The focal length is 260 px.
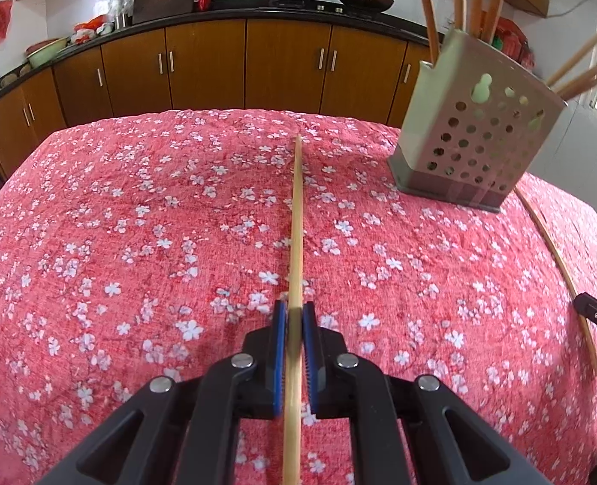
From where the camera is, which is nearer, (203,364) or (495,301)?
(203,364)

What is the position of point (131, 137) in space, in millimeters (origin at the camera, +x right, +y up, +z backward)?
(-181, 115, -229)

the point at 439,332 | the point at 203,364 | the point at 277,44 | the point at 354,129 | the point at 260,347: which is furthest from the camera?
the point at 277,44

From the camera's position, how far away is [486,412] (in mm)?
97

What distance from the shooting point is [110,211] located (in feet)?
0.53

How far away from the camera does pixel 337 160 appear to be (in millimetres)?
228

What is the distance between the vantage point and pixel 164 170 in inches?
7.75

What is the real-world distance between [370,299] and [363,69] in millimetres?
1286

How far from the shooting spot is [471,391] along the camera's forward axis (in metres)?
0.11

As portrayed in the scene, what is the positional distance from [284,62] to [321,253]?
1202mm

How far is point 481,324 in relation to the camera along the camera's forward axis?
134 mm

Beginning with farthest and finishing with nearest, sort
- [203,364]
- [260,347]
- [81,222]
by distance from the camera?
[81,222] > [203,364] > [260,347]

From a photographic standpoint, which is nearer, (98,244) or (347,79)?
(98,244)

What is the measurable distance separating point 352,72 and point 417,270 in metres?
1.25

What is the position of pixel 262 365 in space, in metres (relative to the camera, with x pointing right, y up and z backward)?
(-0.011, -0.038, -0.075)

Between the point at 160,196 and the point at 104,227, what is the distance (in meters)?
0.05

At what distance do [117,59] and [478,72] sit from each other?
4.824 feet

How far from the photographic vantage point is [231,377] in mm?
66

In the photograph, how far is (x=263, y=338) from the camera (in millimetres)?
89

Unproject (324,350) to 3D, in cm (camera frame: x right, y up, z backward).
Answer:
(0.9, -3.6, -8.3)

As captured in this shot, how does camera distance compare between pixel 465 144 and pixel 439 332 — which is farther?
pixel 465 144

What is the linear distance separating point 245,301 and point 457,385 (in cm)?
12.7

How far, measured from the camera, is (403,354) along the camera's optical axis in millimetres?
121
